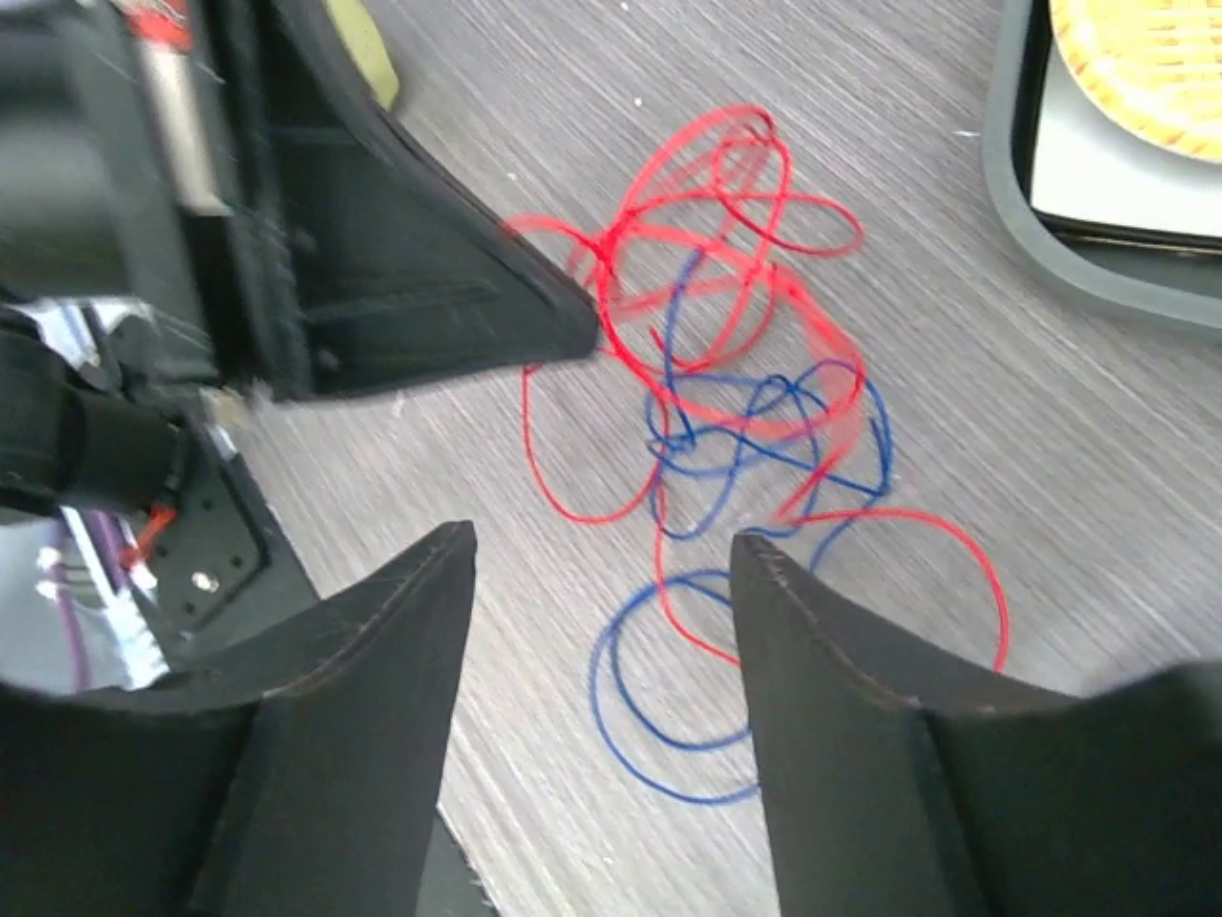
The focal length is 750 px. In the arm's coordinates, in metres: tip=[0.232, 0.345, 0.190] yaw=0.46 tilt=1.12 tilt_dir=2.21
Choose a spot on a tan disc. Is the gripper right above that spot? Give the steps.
Tan disc: pixel (1142, 58)
Going straight down, the gripper lands at: (754, 586)
Offset right in the image ≈ 0.132 m
Offset up in the image ≈ 0.144 m
Image right, in the arm's axes = (cos(yaw), sin(yaw)) = (cos(0.46), sin(0.46)) = (0.896, 0.444)
Image up, in the arm's axes = (-sin(yaw), cos(yaw)) = (-0.444, 0.896)
Move = offset right * image right + offset up * image up = 0.132 * (0.896, 0.444) + 0.144 * (-0.444, 0.896) = (0.054, 0.188) m
Goal = tip + move = (0.232, 0.345) + (0.054, 0.188) = (0.286, 0.533) m
Length of the move = sqrt(0.054^2 + 0.188^2) = 0.196 m
Lined up (within 0.02 m)? 0.196 >= 0.02, so no
